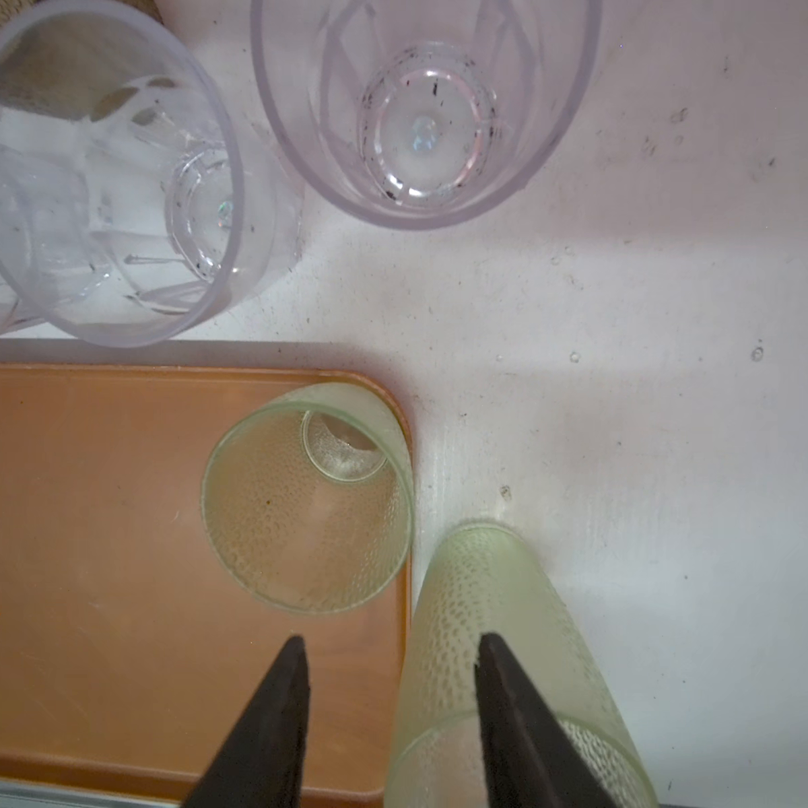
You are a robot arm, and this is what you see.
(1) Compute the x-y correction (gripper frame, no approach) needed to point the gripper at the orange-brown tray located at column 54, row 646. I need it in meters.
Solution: Left: 0.204m, down: 0.168m
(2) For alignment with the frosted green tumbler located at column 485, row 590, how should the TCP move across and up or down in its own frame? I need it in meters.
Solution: Right: 0.041m, down: 0.053m
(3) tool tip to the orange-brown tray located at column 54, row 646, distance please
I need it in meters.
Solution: 0.295m
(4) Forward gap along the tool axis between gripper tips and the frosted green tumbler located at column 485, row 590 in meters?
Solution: 0.065m
